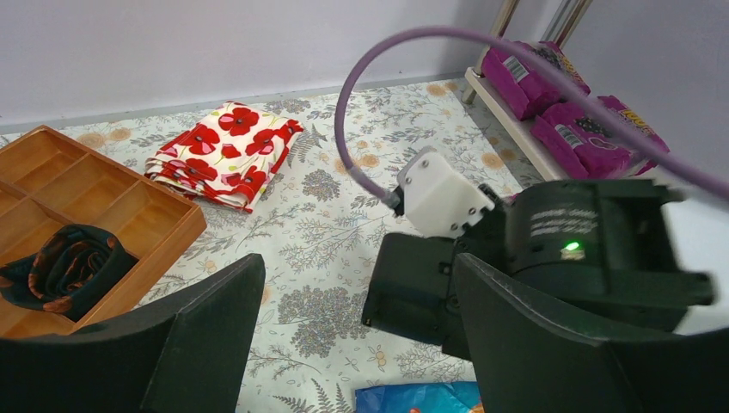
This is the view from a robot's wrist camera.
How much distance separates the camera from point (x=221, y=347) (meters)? 0.102 m
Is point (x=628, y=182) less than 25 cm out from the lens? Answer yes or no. yes
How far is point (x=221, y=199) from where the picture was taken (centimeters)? 49.1 cm
